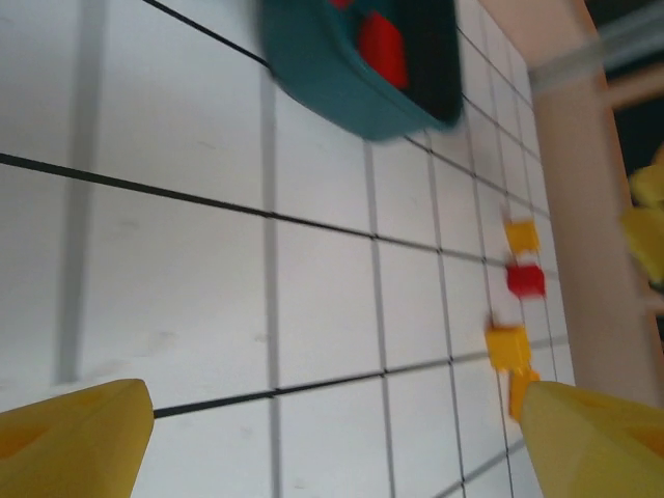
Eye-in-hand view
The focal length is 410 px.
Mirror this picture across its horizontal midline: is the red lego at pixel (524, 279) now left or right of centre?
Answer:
right
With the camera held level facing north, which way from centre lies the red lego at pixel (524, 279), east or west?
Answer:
east
